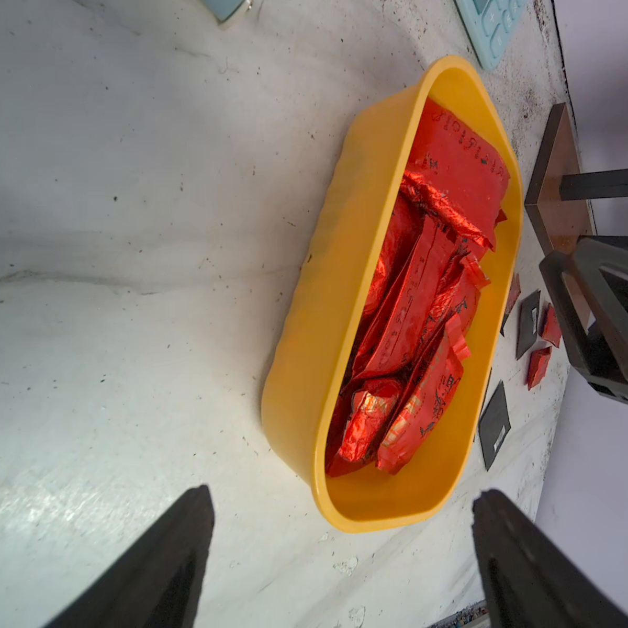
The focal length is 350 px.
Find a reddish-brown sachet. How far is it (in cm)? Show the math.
Position in the image: (438, 378)
Endpoints: (391, 473), (461, 325)
Apparent size = sqrt((461 - 391)^2 + (473 - 325)^2) = 164 px
Real size ≈ 10.9 cm
Depth = focal length * real size / apparent size = 350 * 10.9 / 164 = 23.3 cm
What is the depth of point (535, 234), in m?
0.51
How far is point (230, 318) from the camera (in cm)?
18.4
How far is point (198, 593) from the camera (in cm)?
8.7
